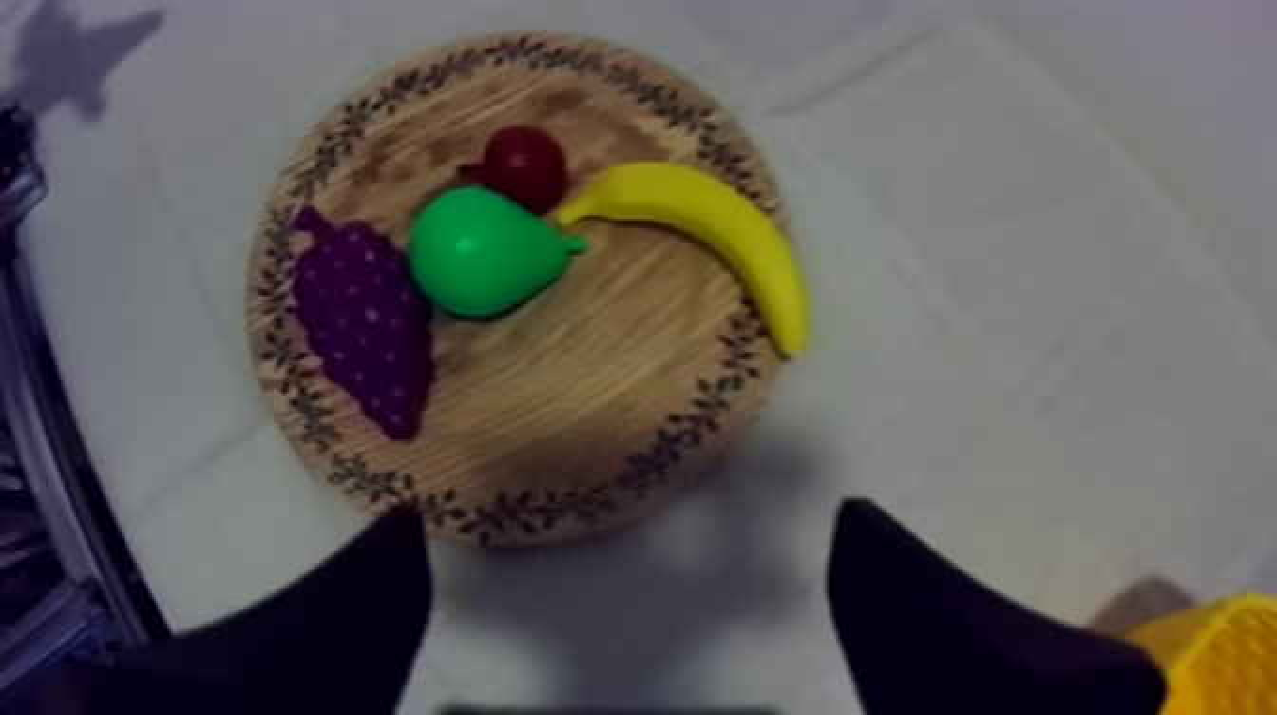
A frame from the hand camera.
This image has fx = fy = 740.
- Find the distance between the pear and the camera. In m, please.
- 0.346 m
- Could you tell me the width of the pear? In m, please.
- 0.075 m
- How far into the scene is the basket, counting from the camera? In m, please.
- 0.320 m
